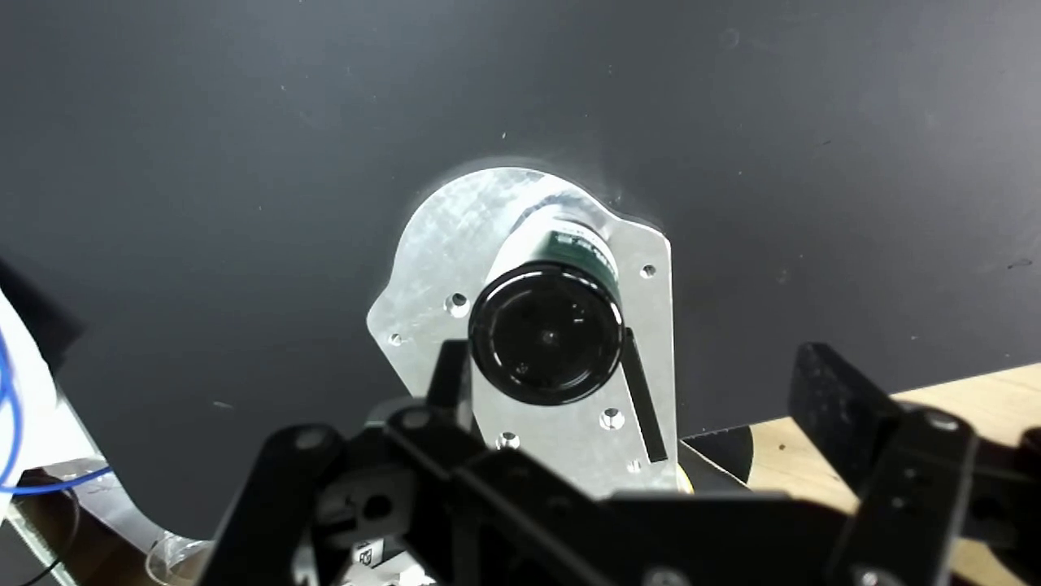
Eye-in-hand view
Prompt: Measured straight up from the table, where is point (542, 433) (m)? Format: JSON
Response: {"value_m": 0.019}

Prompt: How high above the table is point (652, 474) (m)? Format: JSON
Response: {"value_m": 0.019}

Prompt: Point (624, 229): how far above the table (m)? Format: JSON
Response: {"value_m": 0.020}

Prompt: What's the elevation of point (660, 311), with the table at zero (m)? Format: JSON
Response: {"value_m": 0.020}

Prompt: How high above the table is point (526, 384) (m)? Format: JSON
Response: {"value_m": 0.139}

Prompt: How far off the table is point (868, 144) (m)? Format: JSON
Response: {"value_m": 0.000}

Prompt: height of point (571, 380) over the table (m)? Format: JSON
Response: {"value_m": 0.138}

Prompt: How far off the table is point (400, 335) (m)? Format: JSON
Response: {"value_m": 0.021}

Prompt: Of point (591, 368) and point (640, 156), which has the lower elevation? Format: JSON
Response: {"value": "point (640, 156)"}

